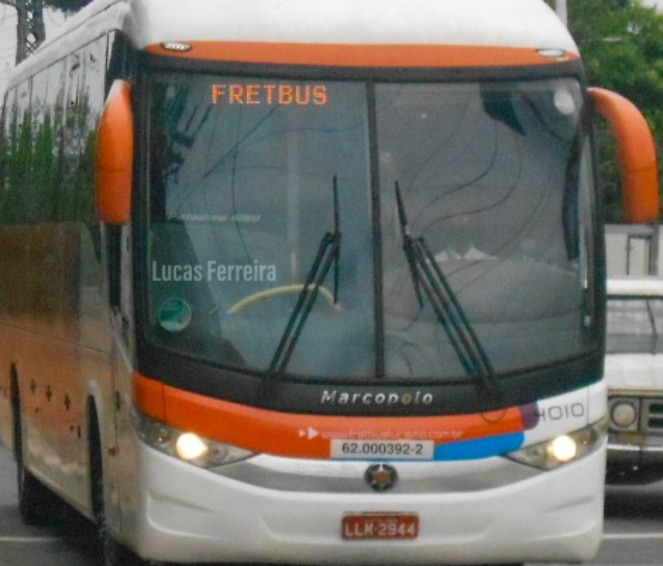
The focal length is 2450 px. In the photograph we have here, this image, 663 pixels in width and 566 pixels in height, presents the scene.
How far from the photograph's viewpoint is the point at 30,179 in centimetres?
1730

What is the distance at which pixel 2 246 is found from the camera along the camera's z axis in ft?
64.3

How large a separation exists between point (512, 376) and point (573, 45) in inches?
73.1

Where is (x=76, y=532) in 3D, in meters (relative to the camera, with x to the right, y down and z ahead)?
(-1.77, 1.74, 17.05)

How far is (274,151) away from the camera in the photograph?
11829 mm

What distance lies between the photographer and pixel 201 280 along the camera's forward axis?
38.3ft

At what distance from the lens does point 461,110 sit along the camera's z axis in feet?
39.5

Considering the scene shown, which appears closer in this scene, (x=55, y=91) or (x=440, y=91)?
(x=440, y=91)

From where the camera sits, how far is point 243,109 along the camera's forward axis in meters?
11.9

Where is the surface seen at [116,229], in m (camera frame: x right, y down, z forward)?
(-1.09, -0.27, 12.36)

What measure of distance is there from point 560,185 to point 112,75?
252 centimetres

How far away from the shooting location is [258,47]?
1200 cm

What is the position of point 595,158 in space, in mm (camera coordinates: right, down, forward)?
(1326, -622, 12303)

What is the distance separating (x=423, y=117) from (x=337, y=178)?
0.55 meters

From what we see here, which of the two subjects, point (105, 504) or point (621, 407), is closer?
point (105, 504)

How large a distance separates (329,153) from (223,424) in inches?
56.6

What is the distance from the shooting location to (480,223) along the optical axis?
1181 centimetres

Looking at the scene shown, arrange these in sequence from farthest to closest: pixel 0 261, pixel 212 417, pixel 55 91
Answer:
pixel 0 261 → pixel 55 91 → pixel 212 417

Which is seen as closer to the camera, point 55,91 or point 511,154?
point 511,154

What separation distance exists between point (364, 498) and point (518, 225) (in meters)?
1.58

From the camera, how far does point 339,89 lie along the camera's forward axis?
1193 cm

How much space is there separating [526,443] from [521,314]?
2.08ft

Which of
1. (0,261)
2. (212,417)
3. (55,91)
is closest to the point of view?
(212,417)
